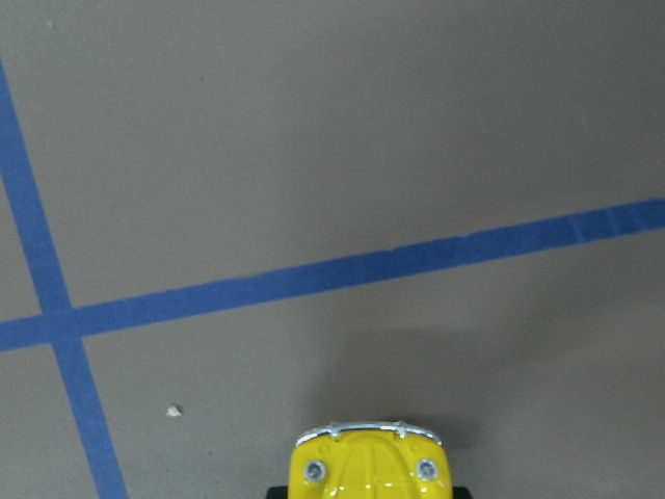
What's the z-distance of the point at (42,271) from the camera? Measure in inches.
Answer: 6.6 inches
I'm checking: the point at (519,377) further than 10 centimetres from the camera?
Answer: yes
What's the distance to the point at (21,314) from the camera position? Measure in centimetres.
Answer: 17.1 centimetres
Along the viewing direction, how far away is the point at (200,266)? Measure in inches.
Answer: 6.6 inches
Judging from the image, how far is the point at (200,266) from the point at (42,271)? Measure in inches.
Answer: 2.1 inches
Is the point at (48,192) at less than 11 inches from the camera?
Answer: yes
